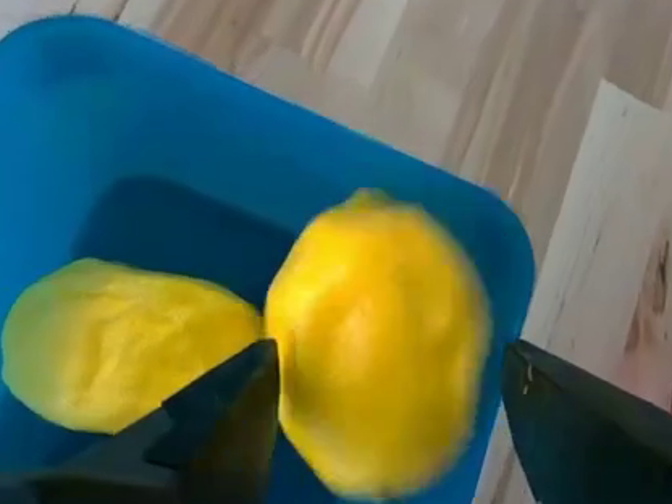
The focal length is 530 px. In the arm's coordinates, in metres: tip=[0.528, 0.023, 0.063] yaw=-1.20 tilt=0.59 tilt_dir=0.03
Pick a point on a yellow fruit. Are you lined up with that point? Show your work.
Yellow fruit: at (378, 361)
Where the gripper would land: (397, 367)
Gap right in the image ≈ -0.005 m
Gap up in the image ≈ 0.002 m
Image right, in the arm's axes = (cos(yaw), sin(yaw)) = (cos(-1.20), sin(-1.20)) = (0.362, -0.932)
Image up, in the arm's axes = (-sin(yaw), cos(yaw)) = (0.932, 0.362)
Move = gap right × image right + gap up × image up = -0.005 × (0.362, -0.932) + 0.002 × (0.932, 0.362) = (0.000, 0.005) m
Goal = tip + move = (0.528, 0.023) + (0.000, 0.005) = (0.528, 0.028) m
Distance to move = √(0.000² + 0.005²) = 0.005 m
Lined up (within 0.02 m)? 0.005 < 0.02, so yes
